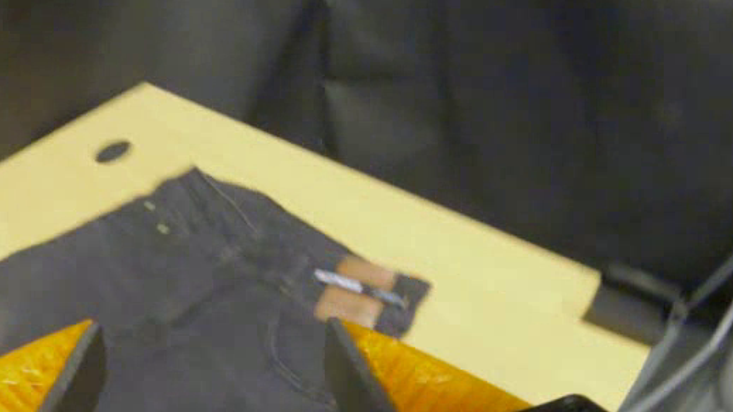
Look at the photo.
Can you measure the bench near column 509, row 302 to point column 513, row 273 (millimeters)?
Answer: ~34 millimeters.
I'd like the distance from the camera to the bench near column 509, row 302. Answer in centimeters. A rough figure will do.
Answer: ~36 centimeters.
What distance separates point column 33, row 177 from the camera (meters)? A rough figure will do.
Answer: ~0.48 meters.
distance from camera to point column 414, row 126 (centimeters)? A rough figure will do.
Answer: ~96 centimeters.
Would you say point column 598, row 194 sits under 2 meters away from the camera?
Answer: Yes.
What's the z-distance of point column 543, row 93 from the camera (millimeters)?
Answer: ~803 millimeters.
